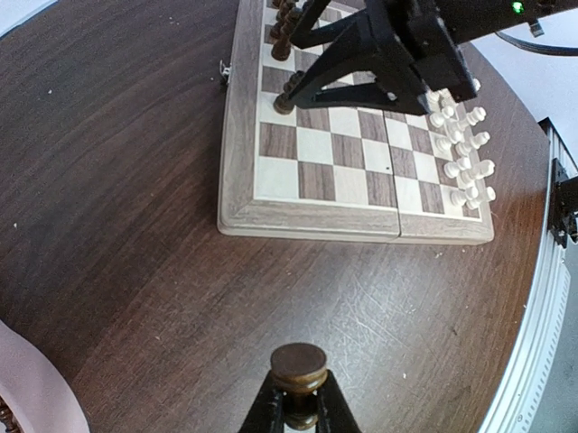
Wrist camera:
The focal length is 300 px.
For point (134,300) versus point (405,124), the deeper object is point (405,124).
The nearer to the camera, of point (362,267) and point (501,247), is point (362,267).
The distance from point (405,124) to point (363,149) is 7cm.
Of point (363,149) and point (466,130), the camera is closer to point (363,149).
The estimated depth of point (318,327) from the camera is 23cm.
